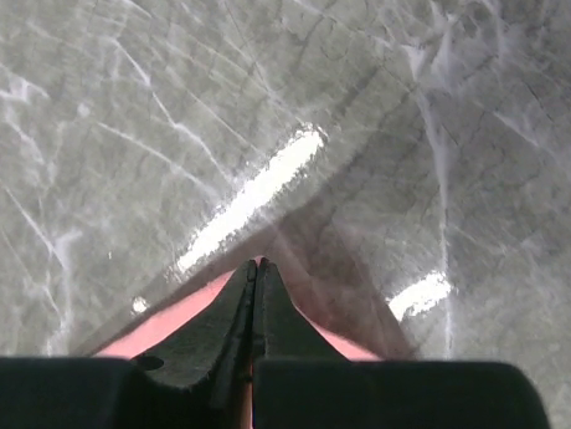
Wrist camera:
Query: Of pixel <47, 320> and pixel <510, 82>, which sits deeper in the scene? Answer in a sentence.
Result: Pixel <47, 320> is further away.
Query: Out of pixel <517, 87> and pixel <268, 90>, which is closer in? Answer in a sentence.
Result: That would be pixel <517, 87>.
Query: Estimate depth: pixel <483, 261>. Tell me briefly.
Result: Roughly 6.4 in from the viewpoint.
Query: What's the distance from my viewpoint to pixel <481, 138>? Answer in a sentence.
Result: That's 5.9 in.
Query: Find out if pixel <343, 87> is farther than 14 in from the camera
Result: No
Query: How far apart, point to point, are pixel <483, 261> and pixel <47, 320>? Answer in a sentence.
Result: The distance is about 8.1 in.
